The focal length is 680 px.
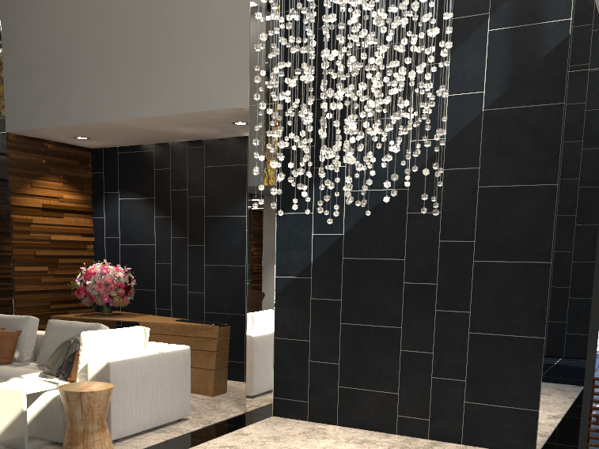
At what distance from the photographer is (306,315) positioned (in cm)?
604

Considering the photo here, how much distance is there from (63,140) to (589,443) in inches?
260

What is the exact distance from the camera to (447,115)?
556 cm

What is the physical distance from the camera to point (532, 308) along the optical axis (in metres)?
5.16

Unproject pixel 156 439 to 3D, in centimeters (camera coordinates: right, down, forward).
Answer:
(-115, 170, 522)

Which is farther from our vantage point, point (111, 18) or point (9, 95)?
point (9, 95)

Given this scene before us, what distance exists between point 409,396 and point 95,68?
455cm

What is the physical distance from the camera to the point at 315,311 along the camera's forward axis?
5997mm

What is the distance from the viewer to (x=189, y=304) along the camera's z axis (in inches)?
324

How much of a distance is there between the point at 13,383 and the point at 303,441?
7.63 feet

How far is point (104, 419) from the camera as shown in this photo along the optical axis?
4.78 m

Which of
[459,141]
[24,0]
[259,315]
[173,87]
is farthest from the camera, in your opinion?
[24,0]

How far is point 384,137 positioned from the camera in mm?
5272

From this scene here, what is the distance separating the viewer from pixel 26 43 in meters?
7.77

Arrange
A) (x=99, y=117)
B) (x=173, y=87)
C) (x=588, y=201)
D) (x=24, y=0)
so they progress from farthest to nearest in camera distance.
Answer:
(x=24, y=0)
(x=99, y=117)
(x=173, y=87)
(x=588, y=201)

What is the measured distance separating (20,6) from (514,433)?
662 centimetres

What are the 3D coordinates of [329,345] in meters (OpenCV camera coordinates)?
(0.27, 1.05, 5.92)

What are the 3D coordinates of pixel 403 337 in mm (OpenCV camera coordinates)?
(866, 924, 5605)

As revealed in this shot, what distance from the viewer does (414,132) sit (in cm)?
568

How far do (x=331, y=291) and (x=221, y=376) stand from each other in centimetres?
190

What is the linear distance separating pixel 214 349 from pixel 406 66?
130 inches

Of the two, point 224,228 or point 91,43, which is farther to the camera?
point 224,228

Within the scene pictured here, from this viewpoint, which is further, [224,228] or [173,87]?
[224,228]
